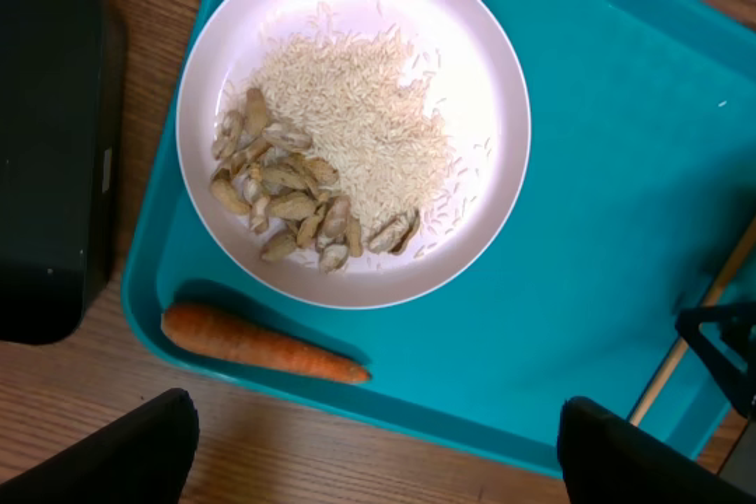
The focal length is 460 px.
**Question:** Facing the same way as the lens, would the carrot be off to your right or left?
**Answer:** left

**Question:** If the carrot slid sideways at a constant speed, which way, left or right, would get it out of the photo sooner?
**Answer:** left

